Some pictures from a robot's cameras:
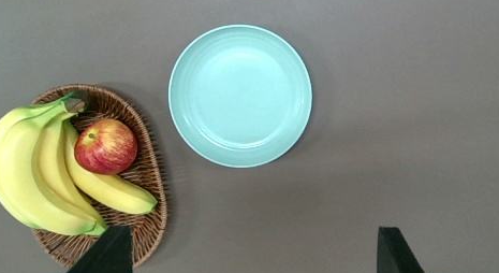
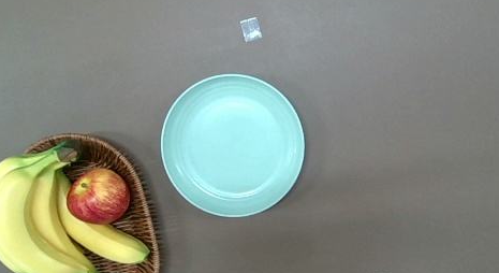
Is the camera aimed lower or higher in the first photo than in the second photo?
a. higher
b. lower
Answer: b
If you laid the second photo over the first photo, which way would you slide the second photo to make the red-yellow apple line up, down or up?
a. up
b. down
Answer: a
